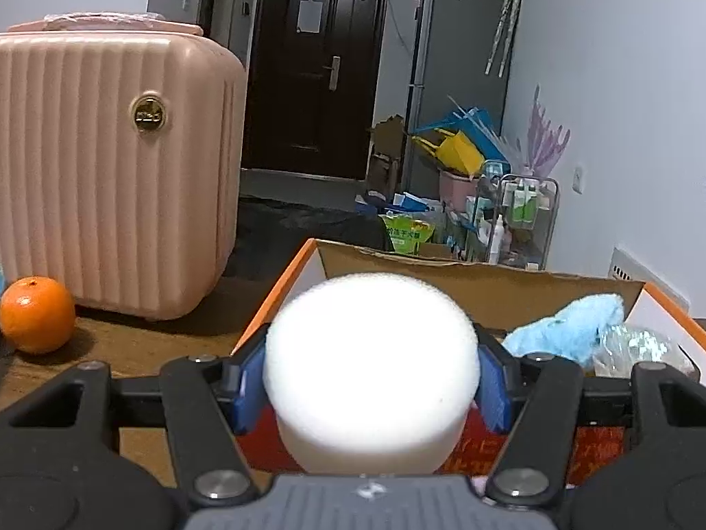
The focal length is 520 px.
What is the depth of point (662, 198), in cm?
120.0
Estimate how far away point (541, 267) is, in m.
2.012
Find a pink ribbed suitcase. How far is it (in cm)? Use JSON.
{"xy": [85, 142], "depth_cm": 34.4}
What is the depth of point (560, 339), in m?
0.288
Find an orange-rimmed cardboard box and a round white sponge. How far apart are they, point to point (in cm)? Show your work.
Orange-rimmed cardboard box: pixel (504, 300), depth ≈ 45.6 cm
Round white sponge: pixel (370, 374), depth ≈ 11.5 cm
Offset across the image ≈ 12.9 cm
Depth offset = 45.6 - 11.5 = 34.1 cm
Straight-line distance = √(offset across the image² + depth offset²) = √(12.9² + 34.1²) = 36.5 cm
